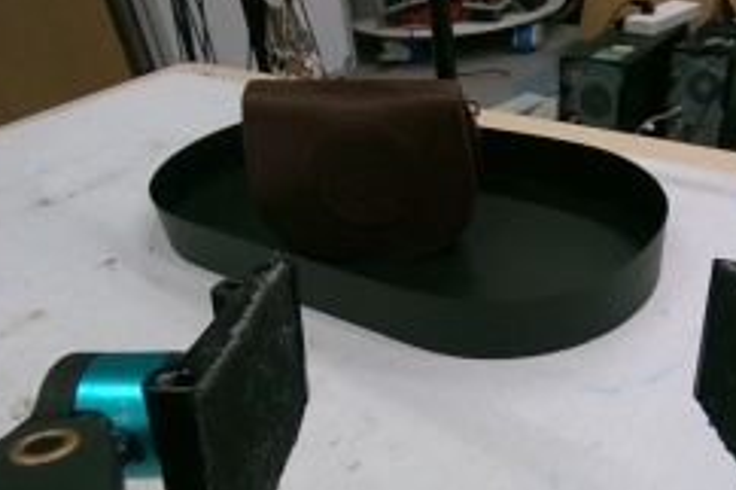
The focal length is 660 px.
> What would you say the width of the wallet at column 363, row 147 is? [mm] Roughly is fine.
108
